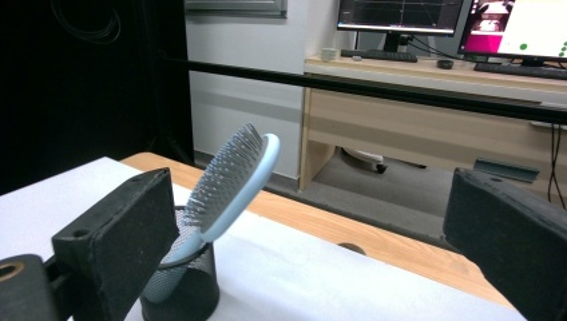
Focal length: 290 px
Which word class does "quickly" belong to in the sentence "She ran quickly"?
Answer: Adverb
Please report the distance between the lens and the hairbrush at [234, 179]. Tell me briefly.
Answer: Around 0.24 meters.
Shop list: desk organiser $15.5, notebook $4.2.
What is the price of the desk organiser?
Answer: $15.5
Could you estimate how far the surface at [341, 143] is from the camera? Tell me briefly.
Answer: It's 1.49 meters away.
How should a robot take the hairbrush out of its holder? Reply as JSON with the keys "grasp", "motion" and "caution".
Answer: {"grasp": "close gently on the smooth edges of the brush, away from the bristles", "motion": "lift along the line of the handle until it clears the holder", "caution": "avoid tipping the holder over"}
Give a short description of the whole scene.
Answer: A hairbrush stands in a dark mesh holder on a table with a white top, between two dark gripper fingers. Behind it is an office-like room with a wooden desk that holds monitors and keyboards.
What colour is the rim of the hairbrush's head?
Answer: Light blue
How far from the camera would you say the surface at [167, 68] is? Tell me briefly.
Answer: Depth: 1.44 meters.
